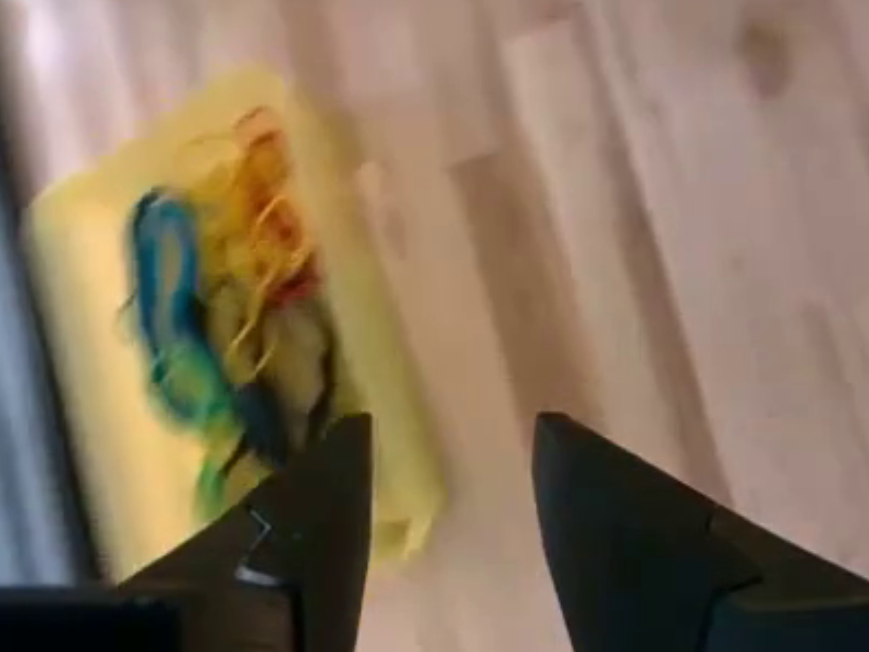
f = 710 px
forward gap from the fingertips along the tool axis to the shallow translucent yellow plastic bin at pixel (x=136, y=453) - 11.0in
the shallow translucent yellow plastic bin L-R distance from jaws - Left 6.7in
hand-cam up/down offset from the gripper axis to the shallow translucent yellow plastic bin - Down 6.4in
